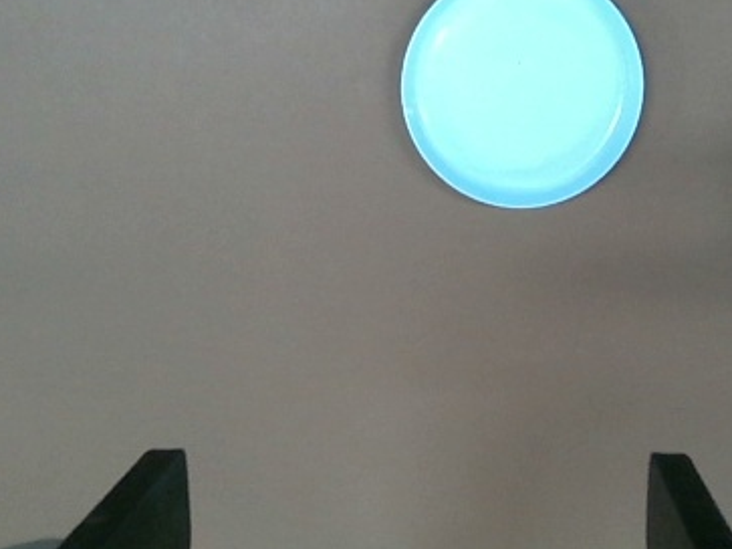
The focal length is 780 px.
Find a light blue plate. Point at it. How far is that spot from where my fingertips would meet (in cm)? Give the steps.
Where the fingertips would meet: at (417, 498), depth ≈ 16.4 cm
Light blue plate: at (525, 67), depth ≈ 61.2 cm
Ahead = object depth − fingertip depth = 61.2 − 16.4 = 44.8 cm
Right of the fingertips ≈ 5.6 cm
Down from the fingertips ≈ -16.8 cm
Total distance = √(ahead² + right² + down²) = √(44.8² + 5.6² + (-16.8)²) = 48.2 cm
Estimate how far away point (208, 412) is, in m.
0.678
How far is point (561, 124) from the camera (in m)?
0.618
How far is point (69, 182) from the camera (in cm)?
64.3
